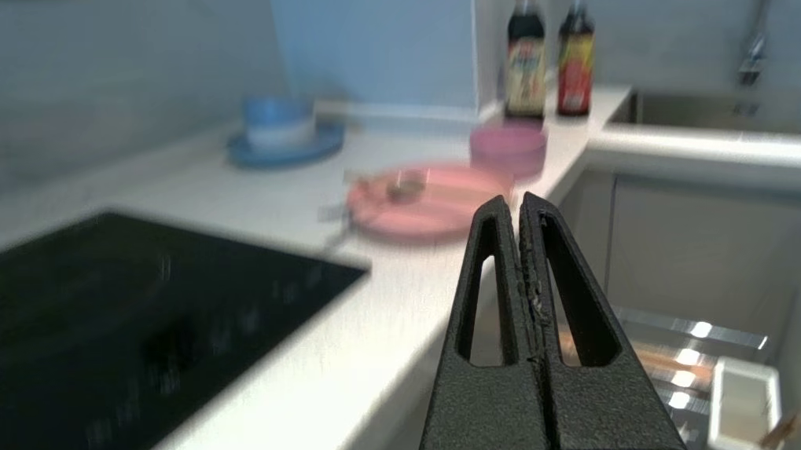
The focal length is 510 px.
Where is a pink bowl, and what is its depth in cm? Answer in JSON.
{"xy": [499, 154], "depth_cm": 67.4}
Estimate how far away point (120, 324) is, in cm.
43.1
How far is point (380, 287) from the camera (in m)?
0.481
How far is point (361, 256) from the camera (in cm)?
53.4
